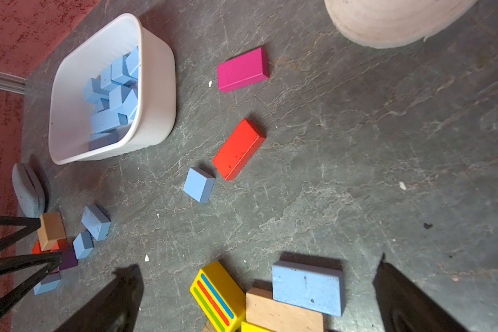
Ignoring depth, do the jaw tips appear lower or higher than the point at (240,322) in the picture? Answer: higher
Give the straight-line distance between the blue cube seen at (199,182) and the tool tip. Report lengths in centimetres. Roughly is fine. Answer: 19 cm
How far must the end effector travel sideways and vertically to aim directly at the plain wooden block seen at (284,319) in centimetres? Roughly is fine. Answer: right: 2 cm and down: 13 cm
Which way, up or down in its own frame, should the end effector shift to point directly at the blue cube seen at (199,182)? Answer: down
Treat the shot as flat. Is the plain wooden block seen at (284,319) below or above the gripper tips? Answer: below
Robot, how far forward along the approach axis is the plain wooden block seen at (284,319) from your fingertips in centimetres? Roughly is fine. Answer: 6 cm
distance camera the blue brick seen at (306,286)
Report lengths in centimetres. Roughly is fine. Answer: 20 cm
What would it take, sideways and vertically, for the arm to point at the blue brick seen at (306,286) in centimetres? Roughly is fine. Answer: right: 4 cm and down: 10 cm
